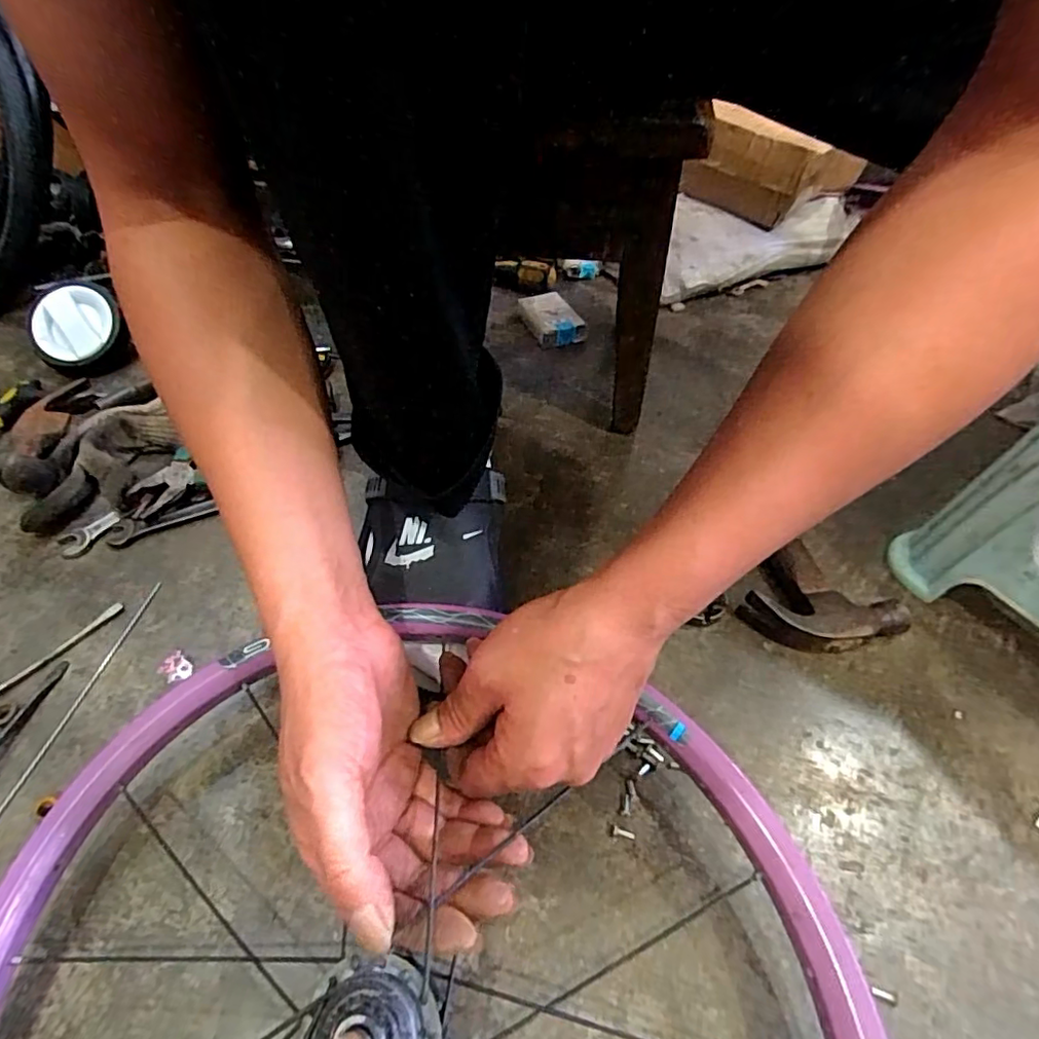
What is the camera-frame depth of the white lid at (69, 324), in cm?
68.7
